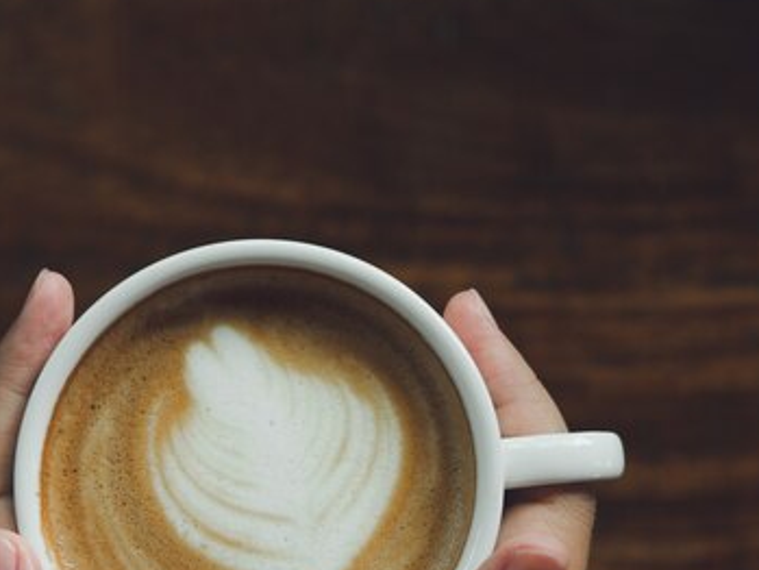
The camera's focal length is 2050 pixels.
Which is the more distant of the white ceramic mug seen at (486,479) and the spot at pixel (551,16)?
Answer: The spot at pixel (551,16)
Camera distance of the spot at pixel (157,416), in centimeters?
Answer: About 42.0 centimeters
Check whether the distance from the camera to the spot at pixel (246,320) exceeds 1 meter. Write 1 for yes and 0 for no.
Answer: 0
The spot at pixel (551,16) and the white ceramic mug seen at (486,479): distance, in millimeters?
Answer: About 143 millimeters
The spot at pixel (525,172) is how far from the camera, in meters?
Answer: About 0.492 meters
